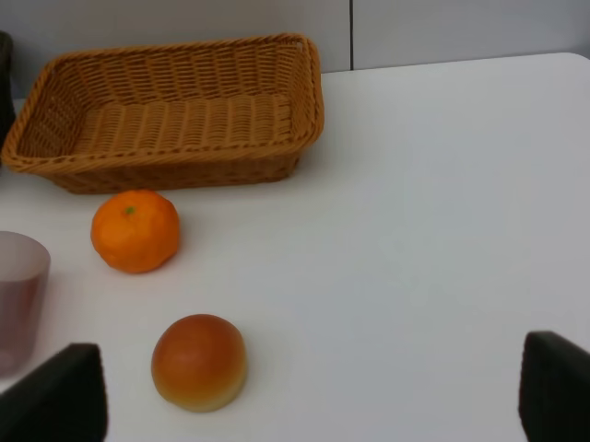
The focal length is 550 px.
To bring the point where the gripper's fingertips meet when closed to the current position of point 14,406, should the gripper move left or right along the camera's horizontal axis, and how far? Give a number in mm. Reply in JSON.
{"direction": "left", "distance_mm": 50}

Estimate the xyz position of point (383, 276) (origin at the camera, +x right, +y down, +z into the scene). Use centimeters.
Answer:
(7.1, 4.1, 44.1)

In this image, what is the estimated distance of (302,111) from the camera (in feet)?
1.727

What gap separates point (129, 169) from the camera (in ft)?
1.586

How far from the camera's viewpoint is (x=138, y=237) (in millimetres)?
437

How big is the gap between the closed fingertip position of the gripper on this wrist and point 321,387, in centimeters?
27.7

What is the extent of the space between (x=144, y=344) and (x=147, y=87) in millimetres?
295

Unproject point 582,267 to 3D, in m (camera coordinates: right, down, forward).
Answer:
(0.221, 0.033, 0.430)

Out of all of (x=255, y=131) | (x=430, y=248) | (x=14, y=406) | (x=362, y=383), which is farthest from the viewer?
(x=255, y=131)

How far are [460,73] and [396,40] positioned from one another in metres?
0.079

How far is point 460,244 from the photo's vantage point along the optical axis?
0.456 m

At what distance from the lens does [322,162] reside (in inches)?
21.20

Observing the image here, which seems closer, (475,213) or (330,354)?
(330,354)

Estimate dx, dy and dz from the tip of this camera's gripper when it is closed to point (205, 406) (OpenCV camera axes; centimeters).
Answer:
(-6.2, 8.8, 24.6)

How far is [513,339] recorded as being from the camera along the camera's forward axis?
1.296 ft

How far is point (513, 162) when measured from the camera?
51.4 centimetres

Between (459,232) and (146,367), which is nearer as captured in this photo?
(146,367)

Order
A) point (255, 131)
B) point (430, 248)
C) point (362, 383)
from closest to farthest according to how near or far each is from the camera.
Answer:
point (362, 383), point (430, 248), point (255, 131)

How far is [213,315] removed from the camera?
39.9 cm

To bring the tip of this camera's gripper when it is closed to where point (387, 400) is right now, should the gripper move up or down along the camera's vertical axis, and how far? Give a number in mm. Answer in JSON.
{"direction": "down", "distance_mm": 87}

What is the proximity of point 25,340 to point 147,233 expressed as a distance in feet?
0.382

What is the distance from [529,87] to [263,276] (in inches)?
13.97

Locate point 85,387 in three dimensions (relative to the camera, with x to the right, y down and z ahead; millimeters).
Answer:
(-41, 32, 109)

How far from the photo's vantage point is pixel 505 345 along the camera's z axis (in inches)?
15.44

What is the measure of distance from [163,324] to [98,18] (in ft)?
1.098

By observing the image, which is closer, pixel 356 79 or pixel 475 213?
pixel 475 213

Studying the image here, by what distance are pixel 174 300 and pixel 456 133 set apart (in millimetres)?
315
